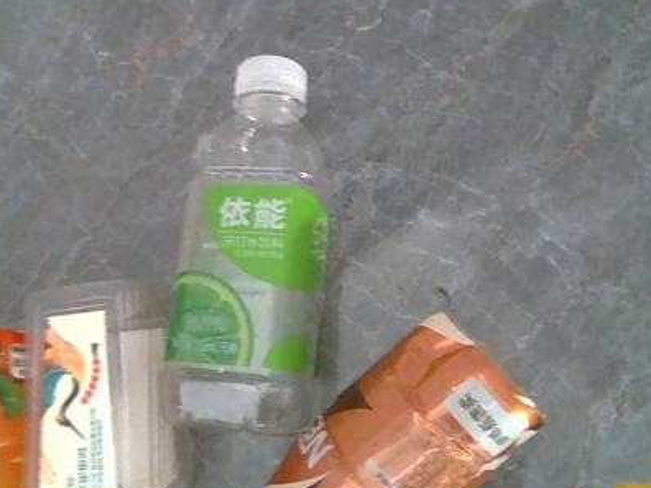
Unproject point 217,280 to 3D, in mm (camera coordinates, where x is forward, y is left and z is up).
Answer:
(245, 42, -14)

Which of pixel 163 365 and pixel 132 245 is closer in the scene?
pixel 163 365

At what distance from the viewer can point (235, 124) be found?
28.2cm

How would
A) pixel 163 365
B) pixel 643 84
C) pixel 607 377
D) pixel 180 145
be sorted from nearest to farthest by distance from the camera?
1. pixel 163 365
2. pixel 607 377
3. pixel 643 84
4. pixel 180 145

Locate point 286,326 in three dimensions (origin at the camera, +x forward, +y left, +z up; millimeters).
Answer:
(242, 15, -31)

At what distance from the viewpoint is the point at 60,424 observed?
0.782 ft

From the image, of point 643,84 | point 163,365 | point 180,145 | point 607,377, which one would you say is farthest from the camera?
point 180,145

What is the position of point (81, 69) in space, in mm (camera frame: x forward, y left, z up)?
(352, 136, 97)

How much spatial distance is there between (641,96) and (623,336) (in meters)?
0.109

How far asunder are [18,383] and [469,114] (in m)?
0.234

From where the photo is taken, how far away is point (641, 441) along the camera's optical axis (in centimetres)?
26.1

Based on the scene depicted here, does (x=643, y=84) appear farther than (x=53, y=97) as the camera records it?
No

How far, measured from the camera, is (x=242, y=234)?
248 mm

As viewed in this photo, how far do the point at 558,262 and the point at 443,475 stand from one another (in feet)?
0.379

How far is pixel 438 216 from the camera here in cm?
29.8

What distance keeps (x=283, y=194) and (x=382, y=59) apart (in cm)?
11.0

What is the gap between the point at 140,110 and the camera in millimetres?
338

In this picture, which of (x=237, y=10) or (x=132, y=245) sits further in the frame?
(x=237, y=10)

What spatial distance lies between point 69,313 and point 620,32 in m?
0.275

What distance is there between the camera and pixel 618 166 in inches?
11.46

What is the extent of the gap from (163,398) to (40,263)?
12.8 centimetres

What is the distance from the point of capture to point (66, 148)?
0.340m

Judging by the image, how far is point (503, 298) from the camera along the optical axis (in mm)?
284
